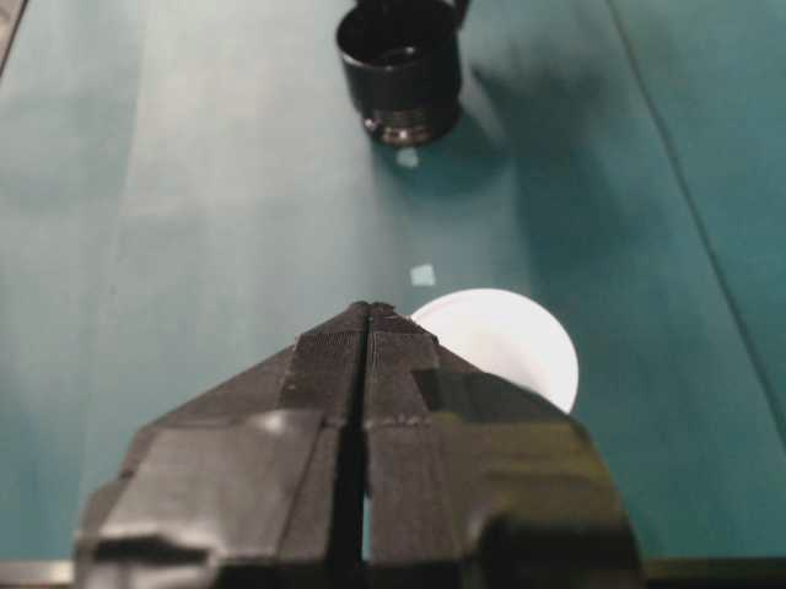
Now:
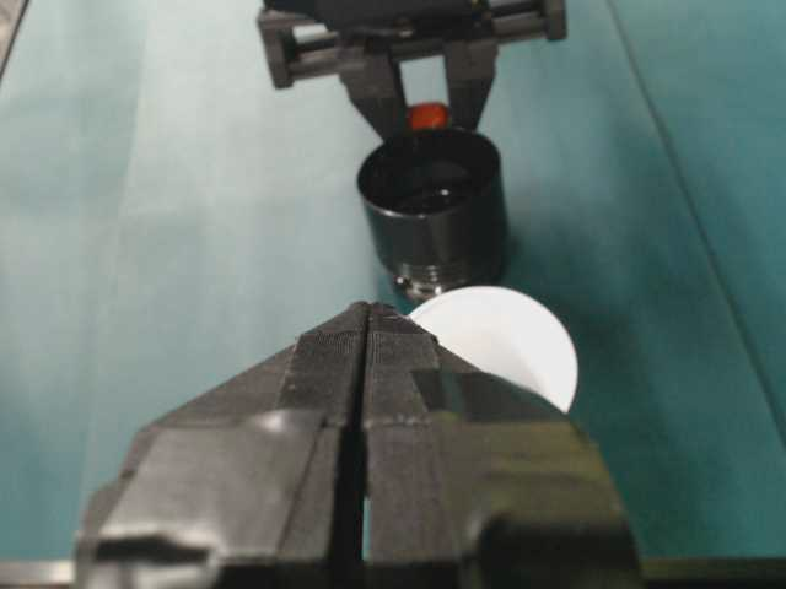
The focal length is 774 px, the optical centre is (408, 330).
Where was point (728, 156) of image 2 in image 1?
[728, 156]
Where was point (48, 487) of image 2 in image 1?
[48, 488]
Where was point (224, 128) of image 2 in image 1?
[223, 128]
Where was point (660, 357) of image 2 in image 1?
[660, 358]
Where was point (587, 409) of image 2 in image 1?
[588, 409]
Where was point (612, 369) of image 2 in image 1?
[612, 370]
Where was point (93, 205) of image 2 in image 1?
[93, 205]
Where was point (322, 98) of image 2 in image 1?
[319, 98]
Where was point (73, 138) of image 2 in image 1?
[72, 138]
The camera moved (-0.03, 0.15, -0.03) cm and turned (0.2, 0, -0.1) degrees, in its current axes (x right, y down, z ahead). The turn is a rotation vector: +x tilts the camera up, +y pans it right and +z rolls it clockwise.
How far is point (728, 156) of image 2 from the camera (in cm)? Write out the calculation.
In image 1: (728, 156)
Lens distortion: small
Corrected for the turn = (728, 156) rotated by (-0.2, 0, 0.1) degrees = (728, 159)
Parallax in y = 159 - 156 = 3 px, too small to triangulate
Depth by eye ≈ 44.4 cm
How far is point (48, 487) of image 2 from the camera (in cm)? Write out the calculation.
In image 1: (48, 488)
Lens distortion: small
Corrected for the turn = (48, 488) rotated by (-0.2, 0, 0.1) degrees = (47, 490)
Parallax in y = 490 - 487 = 3 px, too small to triangulate
Depth by eye ≈ 38.6 cm
